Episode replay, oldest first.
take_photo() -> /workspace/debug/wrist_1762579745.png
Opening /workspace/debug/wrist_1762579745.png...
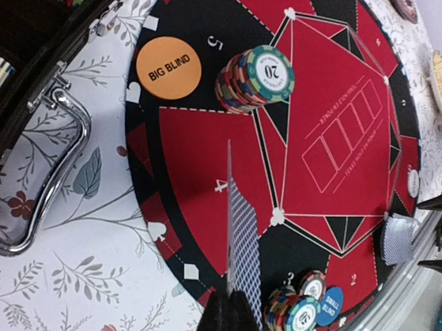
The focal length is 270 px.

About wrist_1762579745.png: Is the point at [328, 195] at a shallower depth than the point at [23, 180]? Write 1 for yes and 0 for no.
0
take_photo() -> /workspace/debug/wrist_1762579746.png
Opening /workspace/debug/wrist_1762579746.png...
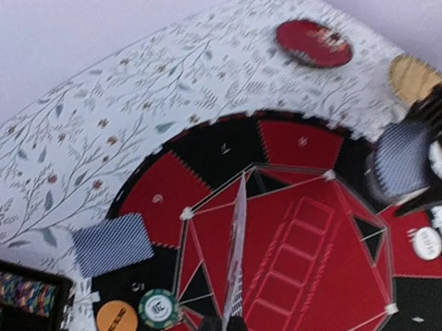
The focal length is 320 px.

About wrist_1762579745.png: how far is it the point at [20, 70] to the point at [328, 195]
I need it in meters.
0.277
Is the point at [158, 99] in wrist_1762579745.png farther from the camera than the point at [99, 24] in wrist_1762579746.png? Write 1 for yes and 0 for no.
0
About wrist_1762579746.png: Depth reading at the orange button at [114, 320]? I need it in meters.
0.313
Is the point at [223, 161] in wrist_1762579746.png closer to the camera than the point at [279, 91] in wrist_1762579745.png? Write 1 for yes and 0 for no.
0
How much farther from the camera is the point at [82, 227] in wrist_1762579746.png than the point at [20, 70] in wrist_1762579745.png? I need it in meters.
0.262
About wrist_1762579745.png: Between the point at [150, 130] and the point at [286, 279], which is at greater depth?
point at [286, 279]
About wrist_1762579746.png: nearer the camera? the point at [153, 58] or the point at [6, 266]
point at [6, 266]
